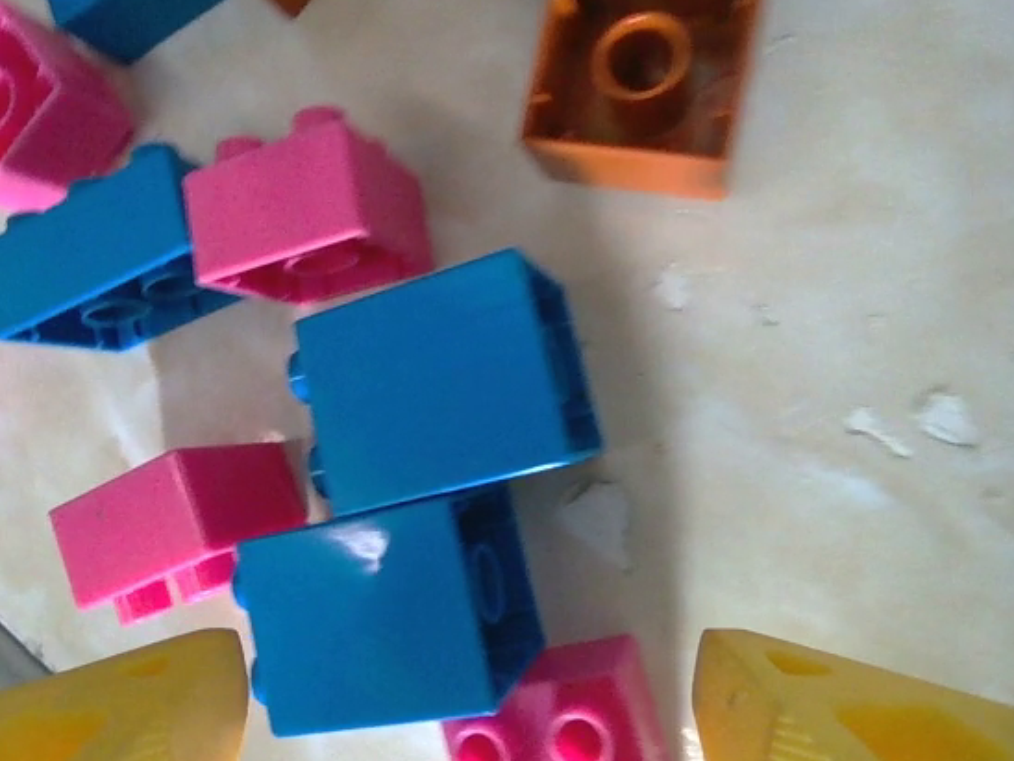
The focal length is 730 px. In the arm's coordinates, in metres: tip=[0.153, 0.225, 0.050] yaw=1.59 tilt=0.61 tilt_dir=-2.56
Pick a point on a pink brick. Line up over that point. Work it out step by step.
Pink brick: at (570, 754)
Going straight down, the gripper lands at: (510, 631)
Gap right in the picture ≈ 0.008 m
Gap up in the picture ≈ -0.017 m
Picture right, in the arm's axes = (cos(yaw), sin(yaw)) = (cos(1.59), sin(1.59)) = (-0.019, 1.000)
Picture up, in the arm's axes = (-sin(yaw), cos(yaw)) = (-1.000, -0.019)
Move = gap right · picture right + gap up · picture up = 0.008 · (-0.019, 1.000) + (-0.017) · (-1.000, -0.019) = (0.017, 0.008) m
New position = tip + move = (0.153, 0.225) + (0.017, 0.008) = (0.170, 0.233) m
Distance to move = √(0.017² + 0.008²) = 0.019 m
Lined up before moving (within 0.02 m)? 0.019 < 0.02, so yes
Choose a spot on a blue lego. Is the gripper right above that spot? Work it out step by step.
Blue lego: at (93, 273)
Going straight down, the gripper lands at: (510, 631)
Gap right in the picture ≈ -0.074 m
Gap up in the picture ≈ 0.059 m
Picture right, in the arm's axes = (cos(yaw), sin(yaw)) = (cos(1.59), sin(1.59)) = (-0.019, 1.000)
Picture up, in the arm's axes = (-sin(yaw), cos(yaw)) = (-1.000, -0.019)
Move = gap right · picture right + gap up · picture up = -0.074 · (-0.019, 1.000) + 0.059 · (-1.000, -0.019) = (-0.058, -0.075) m
New position = tip + move = (0.153, 0.225) + (-0.058, -0.075) = (0.095, 0.150) m
Distance to move = √((-0.058)² + (-0.075)²) = 0.095 m
Lined up (within 0.02 m)? 0.095 ≥ 0.02, so no
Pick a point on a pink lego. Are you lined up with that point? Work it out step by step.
Pink lego: at (24, 115)
Going straight down, the gripper lands at: (510, 631)
Gap right in the picture ≈ -0.103 m
Gap up in the picture ≈ 0.096 m
Picture right, in the arm's axes = (cos(yaw), sin(yaw)) = (cos(1.59), sin(1.59)) = (-0.019, 1.000)
Picture up, in the arm's axes = (-sin(yaw), cos(yaw)) = (-1.000, -0.019)
Move = gap right · picture right + gap up · picture up = -0.103 · (-0.019, 1.000) + 0.096 · (-1.000, -0.019) = (-0.094, -0.105) m
New position = tip + move = (0.153, 0.225) + (-0.094, -0.105) = (0.059, 0.120) m
Distance to move = √((-0.094)² + (-0.105)²) = 0.141 m
Lined up (within 0.02 m)? 0.141 ≥ 0.02, so no
